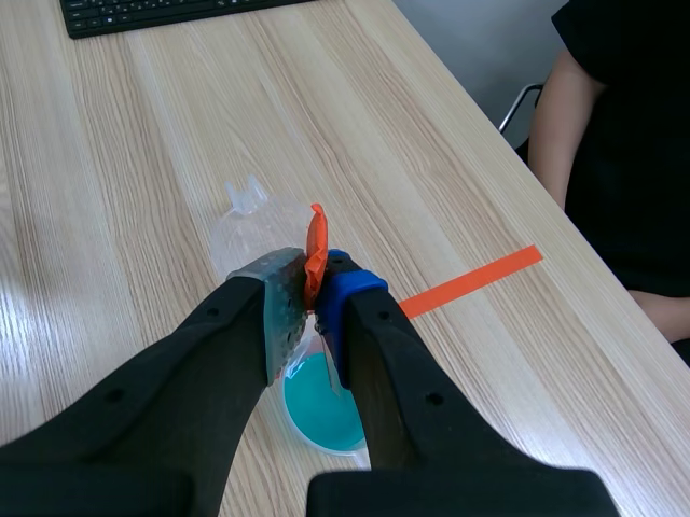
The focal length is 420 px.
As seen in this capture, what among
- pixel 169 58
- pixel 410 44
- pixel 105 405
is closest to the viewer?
pixel 105 405

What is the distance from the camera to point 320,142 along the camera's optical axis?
1.709 ft

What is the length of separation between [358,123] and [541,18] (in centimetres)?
50.0

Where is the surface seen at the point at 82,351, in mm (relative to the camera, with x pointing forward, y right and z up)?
(380, -245, -87)

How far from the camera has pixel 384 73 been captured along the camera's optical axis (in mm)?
587

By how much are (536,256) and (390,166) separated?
0.654ft

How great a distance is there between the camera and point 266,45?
1.935 ft

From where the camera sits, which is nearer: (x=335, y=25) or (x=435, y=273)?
(x=435, y=273)

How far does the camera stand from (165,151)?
49.1 centimetres

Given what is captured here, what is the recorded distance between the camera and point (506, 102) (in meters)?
0.95

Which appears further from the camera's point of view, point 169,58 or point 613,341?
point 169,58

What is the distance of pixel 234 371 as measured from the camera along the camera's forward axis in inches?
3.51

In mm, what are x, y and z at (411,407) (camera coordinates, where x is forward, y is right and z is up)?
(64, 9, -23)

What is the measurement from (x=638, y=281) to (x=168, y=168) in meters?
0.65

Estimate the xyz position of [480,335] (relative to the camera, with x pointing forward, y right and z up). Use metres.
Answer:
(0.427, 0.130, -0.080)

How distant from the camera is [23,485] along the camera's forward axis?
4.5 centimetres

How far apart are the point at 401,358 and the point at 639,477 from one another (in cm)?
43.6

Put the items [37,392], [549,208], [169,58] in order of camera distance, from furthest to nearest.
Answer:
[169,58] > [549,208] > [37,392]

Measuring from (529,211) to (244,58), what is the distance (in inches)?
16.82

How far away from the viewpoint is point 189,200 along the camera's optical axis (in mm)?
464

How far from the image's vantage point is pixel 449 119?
0.56m

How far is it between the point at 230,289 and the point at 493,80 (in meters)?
0.96

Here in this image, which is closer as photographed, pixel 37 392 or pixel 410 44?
pixel 37 392
